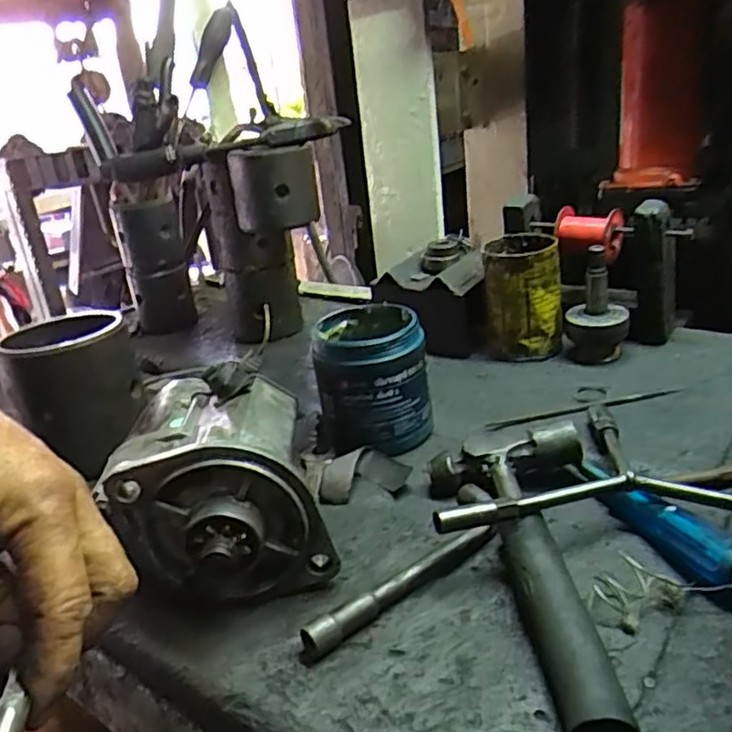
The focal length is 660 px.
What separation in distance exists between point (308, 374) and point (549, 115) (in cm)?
66.8

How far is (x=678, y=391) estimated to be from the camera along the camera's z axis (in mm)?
569

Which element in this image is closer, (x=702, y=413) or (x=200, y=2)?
(x=702, y=413)

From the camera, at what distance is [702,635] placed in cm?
32.7

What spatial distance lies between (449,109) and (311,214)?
1.985 ft

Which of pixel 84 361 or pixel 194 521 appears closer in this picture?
pixel 194 521

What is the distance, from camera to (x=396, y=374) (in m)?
0.507

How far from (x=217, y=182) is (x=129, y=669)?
0.524 m

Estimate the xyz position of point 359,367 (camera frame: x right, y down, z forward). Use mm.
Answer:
(-5, 1, 503)

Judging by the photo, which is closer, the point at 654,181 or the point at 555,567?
the point at 555,567

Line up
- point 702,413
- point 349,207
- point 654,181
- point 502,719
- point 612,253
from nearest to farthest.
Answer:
point 502,719, point 702,413, point 612,253, point 654,181, point 349,207

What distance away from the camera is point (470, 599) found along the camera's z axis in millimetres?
373

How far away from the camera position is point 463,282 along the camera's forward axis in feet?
2.222

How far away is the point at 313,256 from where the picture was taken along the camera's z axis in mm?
950

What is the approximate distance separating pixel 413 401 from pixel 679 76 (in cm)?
64.0

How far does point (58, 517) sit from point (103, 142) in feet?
2.433

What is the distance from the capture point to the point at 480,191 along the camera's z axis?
47.82 inches

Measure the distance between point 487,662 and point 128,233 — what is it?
723mm

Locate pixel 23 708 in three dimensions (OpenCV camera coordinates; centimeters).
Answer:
(-12.4, 12.4, 23.8)

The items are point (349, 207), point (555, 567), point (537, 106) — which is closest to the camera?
point (555, 567)

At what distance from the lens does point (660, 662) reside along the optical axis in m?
0.317

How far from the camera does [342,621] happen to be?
1.155ft

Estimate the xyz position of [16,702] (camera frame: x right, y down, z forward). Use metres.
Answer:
(-0.127, 0.122, 0.238)
